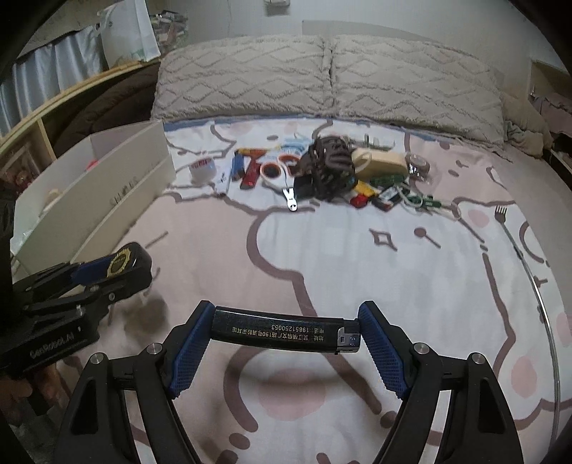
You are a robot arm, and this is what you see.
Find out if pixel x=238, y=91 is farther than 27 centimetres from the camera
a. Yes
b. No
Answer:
a. Yes
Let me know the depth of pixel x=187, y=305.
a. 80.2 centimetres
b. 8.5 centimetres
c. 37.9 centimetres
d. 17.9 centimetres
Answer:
d. 17.9 centimetres
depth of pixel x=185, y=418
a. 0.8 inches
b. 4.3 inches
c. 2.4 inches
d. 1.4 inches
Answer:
b. 4.3 inches
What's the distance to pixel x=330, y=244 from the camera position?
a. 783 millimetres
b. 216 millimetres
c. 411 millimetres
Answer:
b. 216 millimetres
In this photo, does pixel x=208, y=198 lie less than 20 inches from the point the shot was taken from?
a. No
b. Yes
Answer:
b. Yes
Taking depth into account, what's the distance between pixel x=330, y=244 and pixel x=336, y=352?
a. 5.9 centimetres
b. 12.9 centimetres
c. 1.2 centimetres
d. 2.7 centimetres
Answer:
b. 12.9 centimetres
